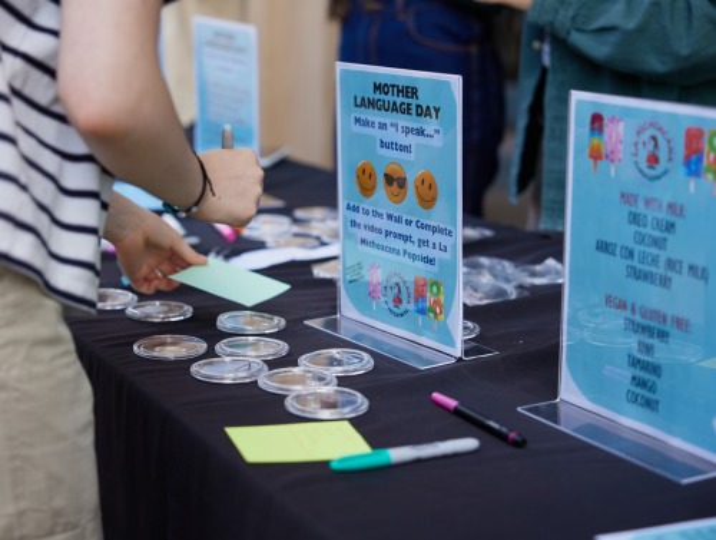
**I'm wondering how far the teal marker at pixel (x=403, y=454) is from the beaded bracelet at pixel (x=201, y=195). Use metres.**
0.34

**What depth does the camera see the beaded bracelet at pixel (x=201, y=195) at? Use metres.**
1.60

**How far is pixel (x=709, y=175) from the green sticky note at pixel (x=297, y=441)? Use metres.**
0.45

